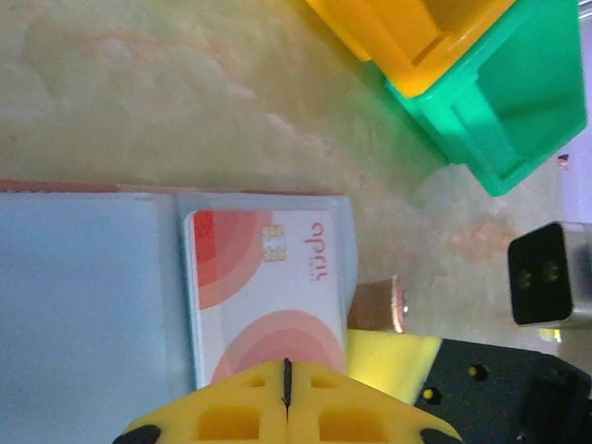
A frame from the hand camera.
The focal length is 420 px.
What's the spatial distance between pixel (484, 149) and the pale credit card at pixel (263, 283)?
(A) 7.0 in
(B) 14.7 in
(A)
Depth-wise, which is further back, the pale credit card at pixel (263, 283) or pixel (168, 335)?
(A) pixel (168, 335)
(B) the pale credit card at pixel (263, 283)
(B)
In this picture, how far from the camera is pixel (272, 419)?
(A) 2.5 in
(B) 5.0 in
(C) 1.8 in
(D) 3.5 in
(A)
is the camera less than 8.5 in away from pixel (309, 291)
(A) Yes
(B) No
(A)
